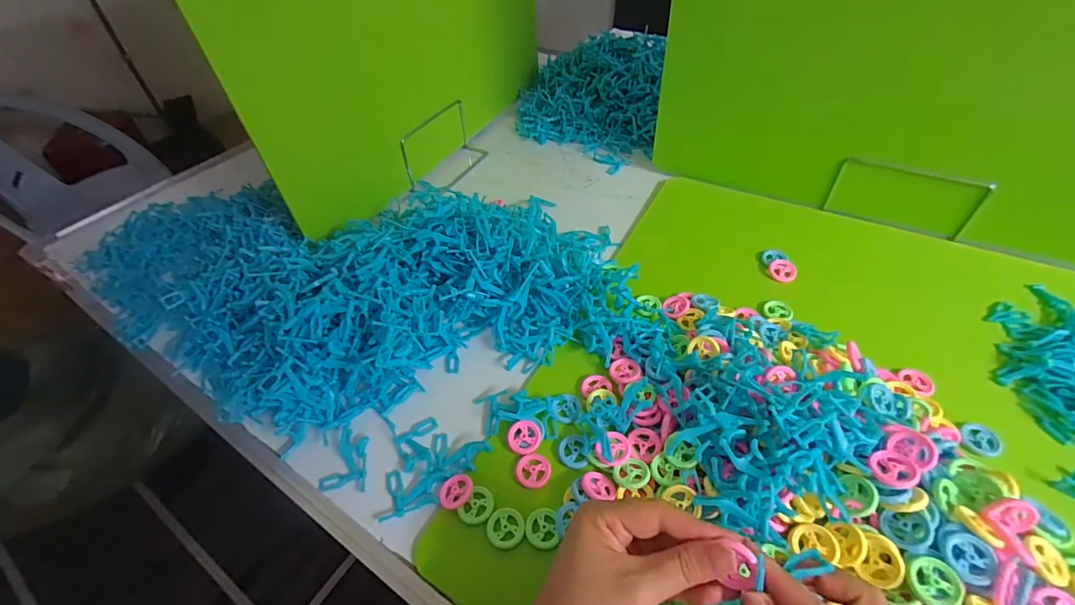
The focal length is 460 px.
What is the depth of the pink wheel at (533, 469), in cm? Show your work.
Endpoints: (514, 471), (551, 471)
True size ≈ 3.2 cm
Apparent size = 551 - 514 = 37 px
Depth = focal length · true size / apparent size = 460 · 3.2 / 37 = 39.8 cm
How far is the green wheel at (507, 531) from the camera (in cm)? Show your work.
Endpoints: (505, 507), (505, 549)
True size ≈ 3.3 cm
Apparent size = 549 - 507 = 42 px
Depth = focal length · true size / apparent size = 460 · 3.3 / 42 = 36.1 cm
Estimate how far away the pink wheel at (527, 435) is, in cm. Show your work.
Endpoints: (506, 437), (543, 437)
True size ≈ 3.3 cm
Apparent size = 543 - 506 = 37 px
Depth = focal length · true size / apparent size = 460 · 3.3 / 37 = 41.0 cm
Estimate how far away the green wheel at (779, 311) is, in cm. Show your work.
Endpoints: (761, 309), (794, 313)
True size ≈ 3.6 cm
Apparent size = √((794 - 761)² + (313 - 309)²) = 33 px
Depth = focal length · true size / apparent size = 460 · 3.6 / 33 = 50.2 cm
